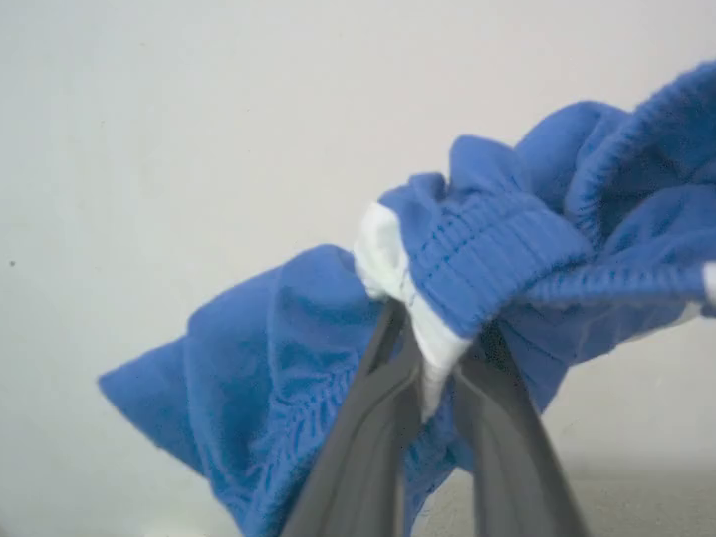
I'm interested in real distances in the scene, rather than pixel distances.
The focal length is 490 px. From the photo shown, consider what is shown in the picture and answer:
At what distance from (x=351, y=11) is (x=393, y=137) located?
10.2cm

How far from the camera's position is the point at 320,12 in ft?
1.282

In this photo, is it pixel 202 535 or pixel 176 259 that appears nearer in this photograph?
pixel 176 259

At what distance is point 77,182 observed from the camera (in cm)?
50.7

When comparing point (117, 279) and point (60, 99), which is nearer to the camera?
point (60, 99)

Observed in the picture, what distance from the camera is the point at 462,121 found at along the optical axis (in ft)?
1.303

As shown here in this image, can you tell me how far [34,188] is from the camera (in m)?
0.520

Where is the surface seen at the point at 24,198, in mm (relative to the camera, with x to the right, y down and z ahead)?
(-317, -67, 528)

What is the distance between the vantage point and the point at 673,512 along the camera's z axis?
15.55 inches

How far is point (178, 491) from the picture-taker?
0.680 m

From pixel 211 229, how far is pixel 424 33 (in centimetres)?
26.7

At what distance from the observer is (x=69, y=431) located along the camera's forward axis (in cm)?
66.9

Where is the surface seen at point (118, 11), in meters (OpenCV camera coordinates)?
(-0.193, -0.209, 0.430)

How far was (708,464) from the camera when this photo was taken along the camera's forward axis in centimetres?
48.5

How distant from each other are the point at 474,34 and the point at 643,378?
14.59 inches

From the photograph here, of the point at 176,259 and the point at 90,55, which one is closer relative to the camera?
the point at 90,55

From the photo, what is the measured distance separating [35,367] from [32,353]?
2.0cm
